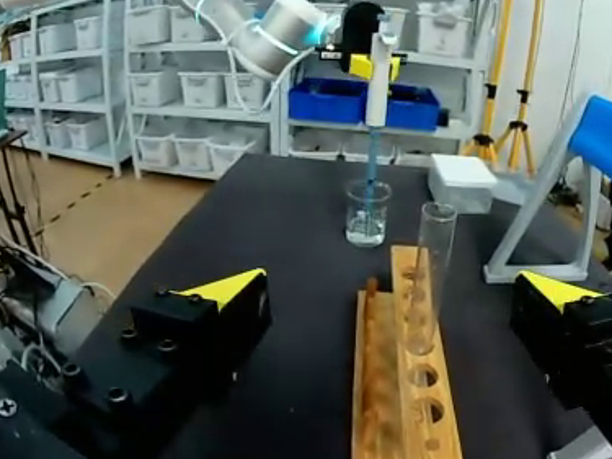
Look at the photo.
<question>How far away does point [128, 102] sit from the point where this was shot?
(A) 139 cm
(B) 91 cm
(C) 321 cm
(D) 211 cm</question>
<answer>(D) 211 cm</answer>
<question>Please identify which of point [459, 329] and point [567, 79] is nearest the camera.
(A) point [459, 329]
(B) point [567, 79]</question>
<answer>(A) point [459, 329]</answer>
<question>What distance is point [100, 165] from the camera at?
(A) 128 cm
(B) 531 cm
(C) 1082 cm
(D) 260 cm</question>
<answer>(D) 260 cm</answer>
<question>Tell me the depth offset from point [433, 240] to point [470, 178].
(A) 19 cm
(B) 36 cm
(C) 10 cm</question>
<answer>(B) 36 cm</answer>
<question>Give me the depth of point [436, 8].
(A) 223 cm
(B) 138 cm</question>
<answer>(B) 138 cm</answer>
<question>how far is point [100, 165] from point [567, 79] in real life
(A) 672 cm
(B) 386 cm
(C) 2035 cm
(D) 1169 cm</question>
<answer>(B) 386 cm</answer>
